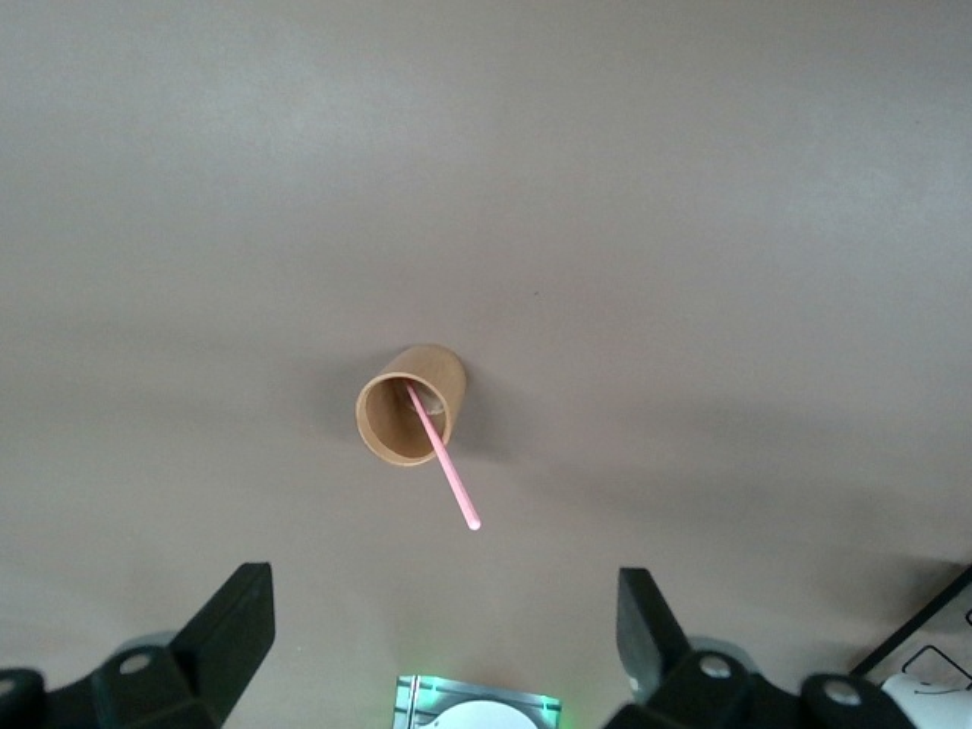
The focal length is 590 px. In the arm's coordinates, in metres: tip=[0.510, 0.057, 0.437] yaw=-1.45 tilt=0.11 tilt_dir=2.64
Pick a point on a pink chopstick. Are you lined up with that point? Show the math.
Pink chopstick: at (460, 494)
Where the gripper would land: (502, 336)
Error right in the image ≈ -0.025 m
Error up in the image ≈ -0.090 m
Image right, in the arm's axes = (cos(yaw), sin(yaw)) = (cos(-1.45), sin(-1.45)) = (0.121, -0.993)
Image up, in the arm's axes = (-sin(yaw), cos(yaw)) = (0.993, 0.121)
Move = error right * image right + error up * image up = -0.025 * (0.121, -0.993) + (-0.090) * (0.993, 0.121) = (-0.092, 0.014) m
Target = tip + move = (0.510, 0.057) + (-0.092, 0.014) = (0.418, 0.071) m
Distance to move = sqrt((-0.092)^2 + 0.014^2) = 0.093 m
Lined up (within 0.02 m)? 0.093 >= 0.02, so no
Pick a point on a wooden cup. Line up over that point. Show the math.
Wooden cup: at (389, 426)
Where the gripper would land: (502, 336)
Error right in the image ≈ -0.100 m
Error up in the image ≈ -0.069 m
Image right, in the arm's axes = (cos(yaw), sin(yaw)) = (cos(-1.45), sin(-1.45)) = (0.121, -0.993)
Image up, in the arm's axes = (-sin(yaw), cos(yaw)) = (0.993, 0.121)
Move = error right * image right + error up * image up = -0.100 * (0.121, -0.993) + (-0.069) * (0.993, 0.121) = (-0.081, 0.091) m
Target = tip + move = (0.510, 0.057) + (-0.081, 0.091) = (0.429, 0.148) m
Distance to move = sqrt((-0.081)^2 + 0.091^2) = 0.122 m
Lined up before moving (within 0.02 m)? 0.122 >= 0.02, so no
